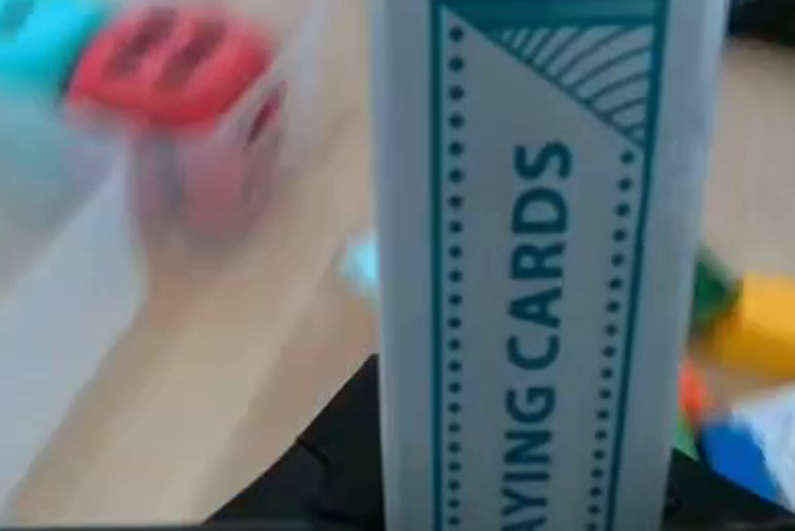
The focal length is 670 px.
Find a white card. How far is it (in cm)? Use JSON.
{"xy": [548, 19], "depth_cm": 4.0}
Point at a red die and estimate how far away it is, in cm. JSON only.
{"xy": [176, 60], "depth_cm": 29.6}
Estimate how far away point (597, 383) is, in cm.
5.1
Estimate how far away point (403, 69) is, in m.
0.042
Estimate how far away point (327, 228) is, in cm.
34.9
